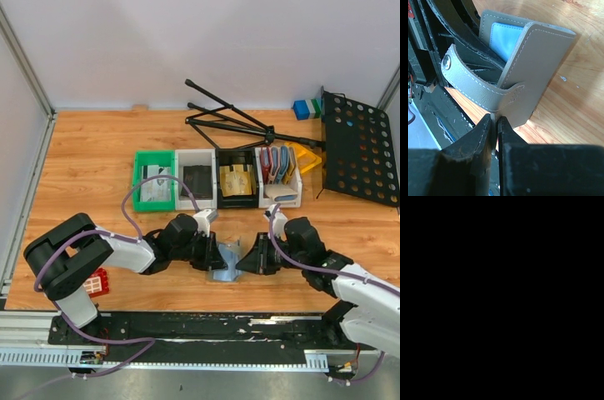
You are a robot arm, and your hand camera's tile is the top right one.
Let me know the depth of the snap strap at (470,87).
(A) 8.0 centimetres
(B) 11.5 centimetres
B
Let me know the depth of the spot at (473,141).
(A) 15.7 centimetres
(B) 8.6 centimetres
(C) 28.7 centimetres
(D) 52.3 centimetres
B
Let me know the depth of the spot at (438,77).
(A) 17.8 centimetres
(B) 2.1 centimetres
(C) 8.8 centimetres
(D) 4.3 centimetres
A
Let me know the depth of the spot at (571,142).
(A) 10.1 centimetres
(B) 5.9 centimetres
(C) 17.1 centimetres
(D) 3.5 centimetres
C
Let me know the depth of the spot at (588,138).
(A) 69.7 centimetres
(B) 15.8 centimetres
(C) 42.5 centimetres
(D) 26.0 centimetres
B
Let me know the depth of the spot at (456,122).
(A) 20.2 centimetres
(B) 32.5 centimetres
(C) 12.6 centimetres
B
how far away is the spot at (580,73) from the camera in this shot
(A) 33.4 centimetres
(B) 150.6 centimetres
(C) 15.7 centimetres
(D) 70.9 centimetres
C
